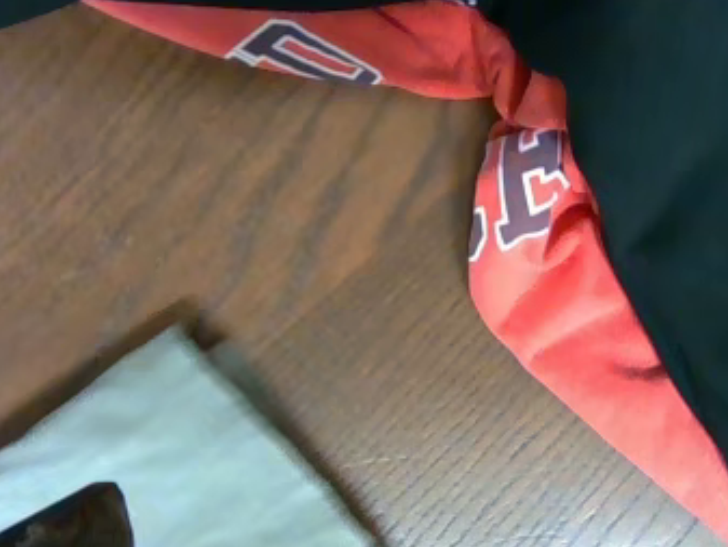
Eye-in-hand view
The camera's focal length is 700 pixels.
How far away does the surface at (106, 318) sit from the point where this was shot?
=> 26.3 centimetres.
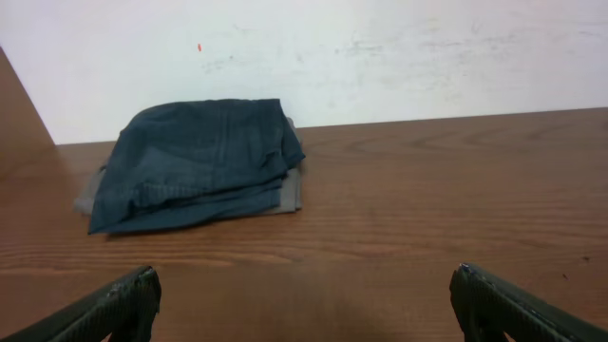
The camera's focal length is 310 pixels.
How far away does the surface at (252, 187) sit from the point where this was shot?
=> 40.1 centimetres.
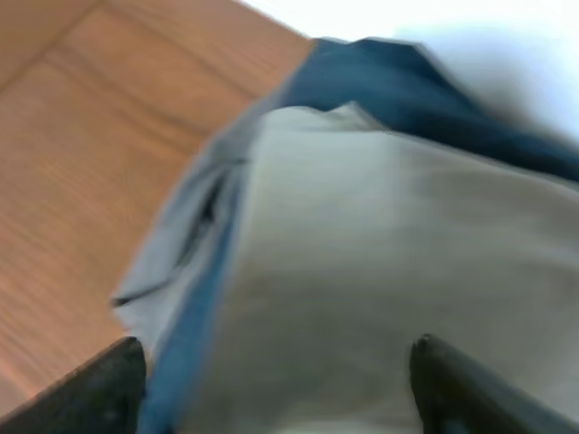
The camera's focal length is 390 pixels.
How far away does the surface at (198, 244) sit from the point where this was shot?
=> 24.7 centimetres.
